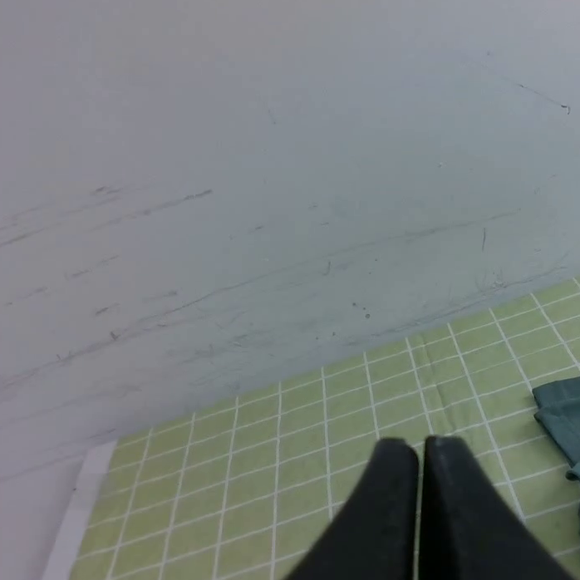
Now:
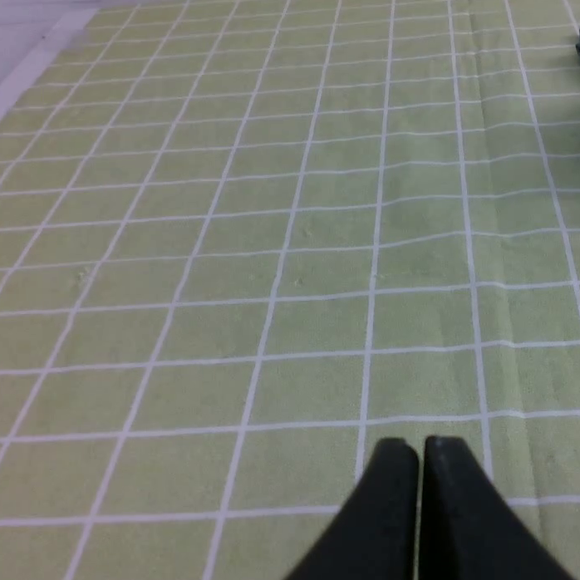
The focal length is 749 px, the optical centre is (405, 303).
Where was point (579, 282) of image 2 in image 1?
out of view
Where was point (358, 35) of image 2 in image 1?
[348, 431]
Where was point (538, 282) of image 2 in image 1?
out of view
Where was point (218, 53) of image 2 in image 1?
[233, 480]
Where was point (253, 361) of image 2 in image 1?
out of view
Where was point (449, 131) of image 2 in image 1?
hidden
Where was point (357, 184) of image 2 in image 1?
out of view
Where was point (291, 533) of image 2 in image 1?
out of view
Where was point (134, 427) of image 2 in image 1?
out of view
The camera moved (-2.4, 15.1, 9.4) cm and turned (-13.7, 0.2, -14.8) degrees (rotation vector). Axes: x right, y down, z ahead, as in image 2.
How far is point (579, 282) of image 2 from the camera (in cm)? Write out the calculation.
Same point in image 1: out of view, so can't triangulate
Depth by eye ≈ 34.4 cm
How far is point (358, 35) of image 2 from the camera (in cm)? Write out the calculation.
Same point in image 1: (348, 431)
Lens distortion: small
Corrected for the turn = (348, 431) rotated by (13.7, -0.2, 14.8) degrees = (338, 234)
Shift in y = 234 − 35 = 199 px
Pixels from centre = 234 − 303 = -69 px
Depth = (focal length × move down − pixels from centre × move ahead) ÷ shift = (749 × 15.1 − (-69) × 9.4) ÷ 199 = (11309.9 − (-648.6)) ÷ 199 = 11958.5 ÷ 199 = 60.1 cm
